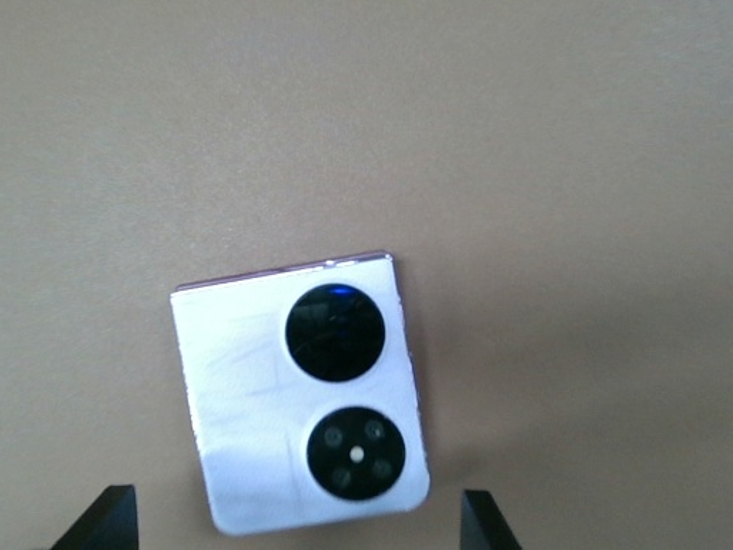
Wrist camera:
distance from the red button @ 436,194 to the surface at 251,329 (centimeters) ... Not in the image.
distance camera to the phone @ 303,385 (centimeters) ... 17.5
distance from the surface at 685,217 to the surface at 685,442 (centimeters) ... 7.8
